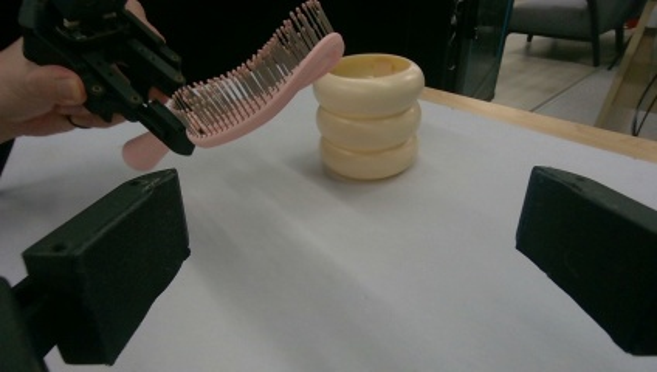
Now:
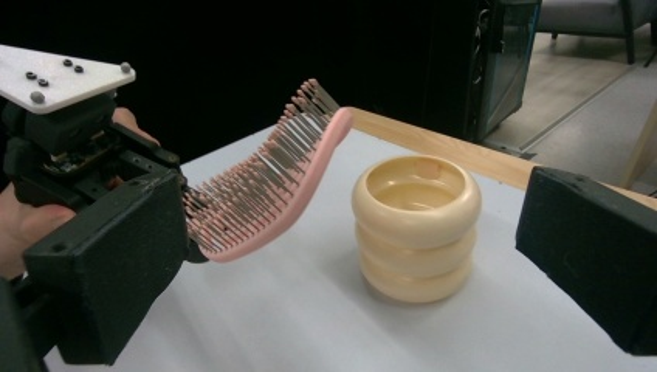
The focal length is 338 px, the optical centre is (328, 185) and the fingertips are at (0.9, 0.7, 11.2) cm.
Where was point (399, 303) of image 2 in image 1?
[353, 181]
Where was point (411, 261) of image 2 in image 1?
[364, 132]
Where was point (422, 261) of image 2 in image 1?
[373, 131]
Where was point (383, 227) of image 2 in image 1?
[341, 97]
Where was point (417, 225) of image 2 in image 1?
[369, 93]
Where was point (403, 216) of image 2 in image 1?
[357, 85]
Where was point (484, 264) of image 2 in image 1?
[429, 157]
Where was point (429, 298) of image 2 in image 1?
[379, 174]
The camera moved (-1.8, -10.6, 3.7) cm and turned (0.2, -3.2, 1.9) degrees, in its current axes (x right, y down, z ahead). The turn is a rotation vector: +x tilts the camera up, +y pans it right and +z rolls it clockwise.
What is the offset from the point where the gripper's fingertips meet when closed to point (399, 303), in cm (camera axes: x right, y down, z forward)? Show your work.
Same point in image 1: (353, 181)
Lens distortion: small
Without the rotation = (353, 181) rotated by (-0.2, 3.2, -1.9) degrees = (372, 181)
Parallax in y = 181 - 303 = -122 px
Pixels from centre = 181 - 185 = -4 px
Depth = (focal length * move down - pixels from centre * move ahead) / parallax = (338 * (-10.6) - (-4) * 3.7) / (-122) = (-3582.8 - (-14.8)) / (-122) = -3568 / (-122) = 29.2 cm
Right of the camera = (x - centre x) * depth / focal length = (399 - 328) * 29.2 / 338 = 6.1 cm
Down from the camera = (y - centre y) * depth / focal length = (303 - 185) * 29.2 / 338 = 10.2 cm
Offset = (right, down, depth) - fingertips = (6.1, 10.2, 29.2) - (0.9, 0.7, 11.2) = (5.2, 9.5, 18.0) cm
Would the fingertips close on that exact spot? no
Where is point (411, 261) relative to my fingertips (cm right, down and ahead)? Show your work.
Same point in image 1: (364, 132)
Lens distortion: small
Without the rotation = (364, 132) rotated by (-0.2, 3.2, -1.9) degrees = (381, 131)
Parallax in y = 131 - 261 = -130 px
Pixels from centre = 131 - 185 = -54 px
Depth = (focal length * move down - pixels from centre * move ahead) / parallax = (338 * (-10.6) - (-54) * 3.7) / (-130) = (-3582.8 - (-199.8)) / (-130) = -3383 / (-130) = 26.0 cm
Right of the camera = (x - centre x) * depth / focal length = (411 - 328) * 26.0 / 338 = 6.4 cm
Down from the camera = (y - centre y) * depth / focal length = (261 - 185) * 26.0 / 338 = 5.8 cm
Offset = (right, down, depth) - fingertips = (6.4, 5.8, 26.0) - (0.9, 0.7, 11.2) = (5.5, 5.1, 14.8) cm
Would the fingertips close on that exact spot? no
